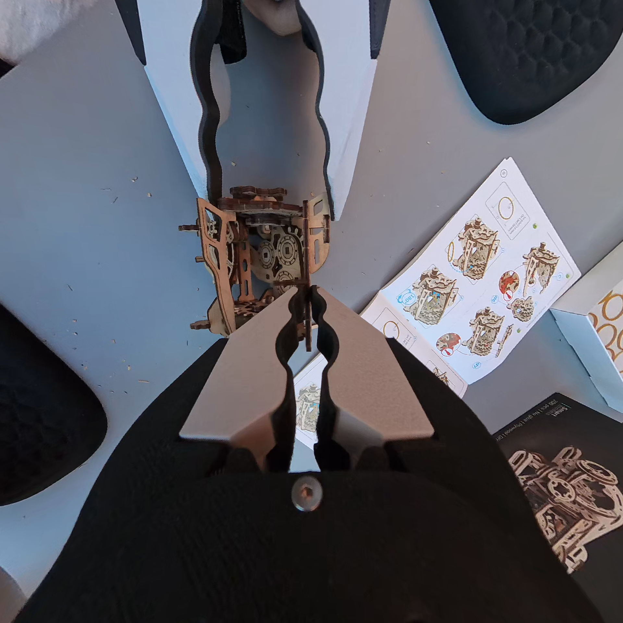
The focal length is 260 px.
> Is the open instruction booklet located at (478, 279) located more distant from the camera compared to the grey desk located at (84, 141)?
Yep
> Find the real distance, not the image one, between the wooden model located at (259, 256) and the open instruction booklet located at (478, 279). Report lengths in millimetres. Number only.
191
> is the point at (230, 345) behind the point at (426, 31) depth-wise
Nope
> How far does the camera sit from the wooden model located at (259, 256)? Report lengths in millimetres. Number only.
173
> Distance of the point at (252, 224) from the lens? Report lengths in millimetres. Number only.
148
